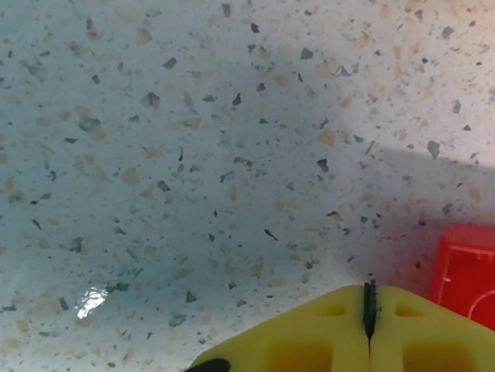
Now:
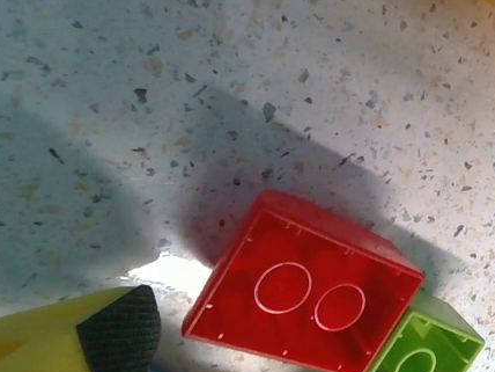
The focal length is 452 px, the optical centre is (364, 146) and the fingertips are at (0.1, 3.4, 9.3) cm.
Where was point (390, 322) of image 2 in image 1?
out of view
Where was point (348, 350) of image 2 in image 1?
out of view
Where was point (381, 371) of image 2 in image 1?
out of view
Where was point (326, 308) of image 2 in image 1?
out of view
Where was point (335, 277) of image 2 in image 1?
out of view
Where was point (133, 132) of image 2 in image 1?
[324, 199]
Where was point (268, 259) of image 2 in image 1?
[471, 293]
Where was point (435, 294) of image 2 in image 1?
out of view
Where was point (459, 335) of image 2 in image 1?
out of view
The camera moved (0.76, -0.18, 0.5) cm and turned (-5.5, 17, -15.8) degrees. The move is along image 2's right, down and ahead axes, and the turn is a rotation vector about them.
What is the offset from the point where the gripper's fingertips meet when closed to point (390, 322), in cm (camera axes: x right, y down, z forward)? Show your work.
In image 1: out of view, so can't triangulate
Depth by eye: about 11.1 cm
Right of the camera = (x - centre x) * depth / focal length = (390 - 364) * 11.1 / 452 = 0.6 cm
Down from the camera = (y - centre y) * depth / focal length = (322 - 146) * 11.1 / 452 = 4.3 cm
Offset = (right, down, depth) - fingertips = (0.6, 4.3, 11.1) - (0.1, 3.4, 9.3) = (0.5, 0.9, 1.8) cm
Would the fingertips close on that exact spot? maybe
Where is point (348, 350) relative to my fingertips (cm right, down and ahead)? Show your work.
In image 1: out of view, so can't triangulate
Depth by eye: about 11.3 cm
Right of the camera = (x - centre x) * depth / focal length = (348 - 364) * 11.3 / 452 = -0.4 cm
Down from the camera = (y - centre y) * depth / focal length = (350 - 146) * 11.3 / 452 = 5.1 cm
Offset = (right, down, depth) - fingertips = (-0.4, 5.1, 11.3) - (0.1, 3.4, 9.3) = (-0.5, 1.7, 2.0) cm
Would the fingertips close on that exact spot? no
